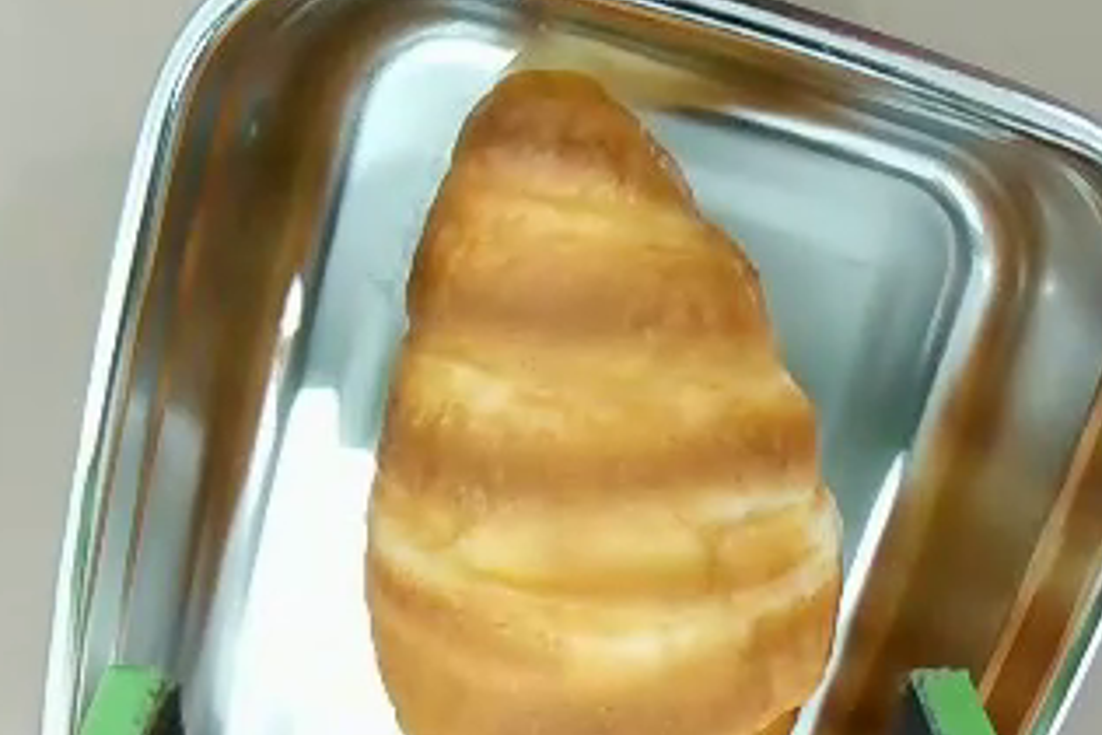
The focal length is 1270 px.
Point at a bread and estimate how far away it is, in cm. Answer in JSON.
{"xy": [599, 505], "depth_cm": 15.9}
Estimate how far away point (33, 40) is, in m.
0.19
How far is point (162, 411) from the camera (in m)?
0.16
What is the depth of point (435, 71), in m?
0.18
